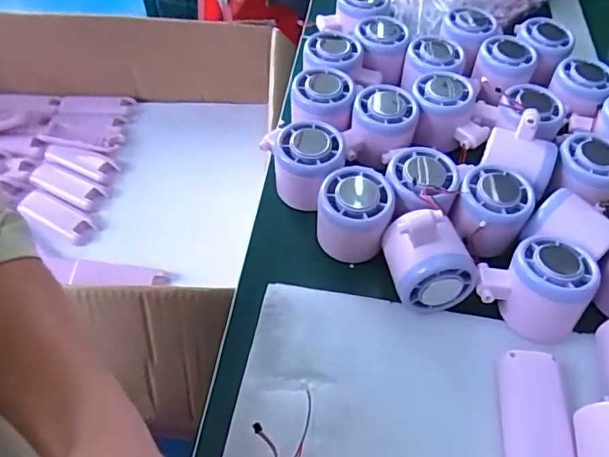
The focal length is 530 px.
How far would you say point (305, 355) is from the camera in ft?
1.196

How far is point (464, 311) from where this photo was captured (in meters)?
0.383

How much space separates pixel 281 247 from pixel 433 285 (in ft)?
0.497

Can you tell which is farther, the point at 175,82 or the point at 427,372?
the point at 175,82

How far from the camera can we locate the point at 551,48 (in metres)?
0.505

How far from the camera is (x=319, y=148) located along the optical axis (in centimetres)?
40.9

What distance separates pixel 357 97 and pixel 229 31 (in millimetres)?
368

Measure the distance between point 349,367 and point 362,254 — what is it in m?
0.088

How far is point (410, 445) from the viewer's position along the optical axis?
1.100ft

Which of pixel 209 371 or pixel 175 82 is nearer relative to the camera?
pixel 209 371

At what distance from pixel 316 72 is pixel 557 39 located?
0.248 meters

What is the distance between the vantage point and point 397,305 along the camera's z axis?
0.386 meters

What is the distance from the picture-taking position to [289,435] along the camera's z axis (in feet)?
1.084

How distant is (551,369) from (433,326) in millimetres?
81

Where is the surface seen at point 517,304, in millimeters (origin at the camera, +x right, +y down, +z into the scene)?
(152, 54, 372)

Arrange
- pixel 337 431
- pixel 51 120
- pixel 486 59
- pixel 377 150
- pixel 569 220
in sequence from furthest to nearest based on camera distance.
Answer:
1. pixel 51 120
2. pixel 486 59
3. pixel 377 150
4. pixel 569 220
5. pixel 337 431

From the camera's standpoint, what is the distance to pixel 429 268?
0.351 m

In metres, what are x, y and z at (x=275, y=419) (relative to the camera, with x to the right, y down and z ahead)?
(-0.017, 0.118, 0.339)

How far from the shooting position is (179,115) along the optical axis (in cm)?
83.3

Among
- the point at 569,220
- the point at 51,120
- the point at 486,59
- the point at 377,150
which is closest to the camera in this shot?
the point at 569,220

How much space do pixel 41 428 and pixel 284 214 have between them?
0.245m

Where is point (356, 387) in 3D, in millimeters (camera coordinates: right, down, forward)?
(34, 103, 351)

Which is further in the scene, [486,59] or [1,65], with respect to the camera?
[1,65]
